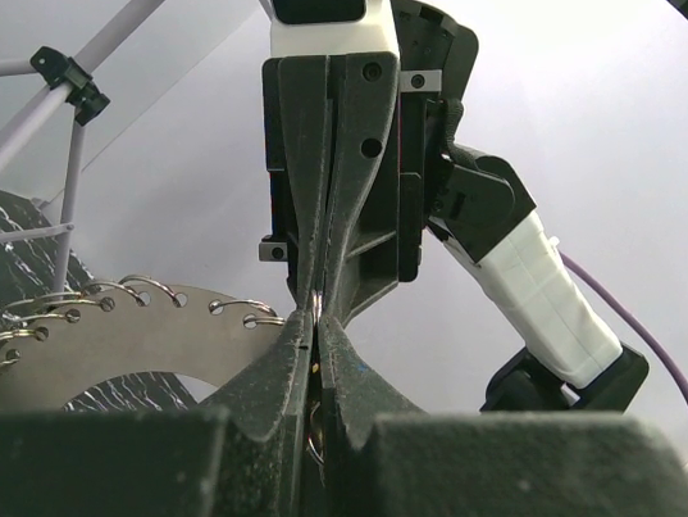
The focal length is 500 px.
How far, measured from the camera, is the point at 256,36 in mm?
901

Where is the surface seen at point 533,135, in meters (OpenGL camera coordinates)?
(0.304, 0.197, -0.818)

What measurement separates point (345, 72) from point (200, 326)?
0.12 metres

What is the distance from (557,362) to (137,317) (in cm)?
37.2

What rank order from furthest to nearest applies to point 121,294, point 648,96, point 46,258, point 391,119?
1. point 648,96
2. point 46,258
3. point 391,119
4. point 121,294

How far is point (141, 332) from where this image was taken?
6.05 inches

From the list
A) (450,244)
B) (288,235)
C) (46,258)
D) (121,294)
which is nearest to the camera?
(121,294)

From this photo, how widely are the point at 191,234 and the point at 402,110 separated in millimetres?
696

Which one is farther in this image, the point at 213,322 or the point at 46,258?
the point at 46,258

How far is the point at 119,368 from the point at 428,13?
240 millimetres

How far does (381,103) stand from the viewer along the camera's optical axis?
0.20 metres

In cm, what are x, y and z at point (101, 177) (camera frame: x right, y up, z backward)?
(-44.2, 14.7, -89.5)

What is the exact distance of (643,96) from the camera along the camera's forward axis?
809mm

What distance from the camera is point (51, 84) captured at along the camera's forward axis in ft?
1.38

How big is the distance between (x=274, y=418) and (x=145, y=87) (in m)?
0.92

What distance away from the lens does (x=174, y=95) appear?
0.90 m

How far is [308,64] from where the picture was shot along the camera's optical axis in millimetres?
208

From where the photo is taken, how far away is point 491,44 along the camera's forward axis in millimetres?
838

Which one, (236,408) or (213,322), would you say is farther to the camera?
(213,322)

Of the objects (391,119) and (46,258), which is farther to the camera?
(46,258)

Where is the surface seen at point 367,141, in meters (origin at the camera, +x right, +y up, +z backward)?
(0.009, 0.046, -0.200)

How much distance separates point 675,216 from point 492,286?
58.3 centimetres

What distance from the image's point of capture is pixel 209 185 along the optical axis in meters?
0.87
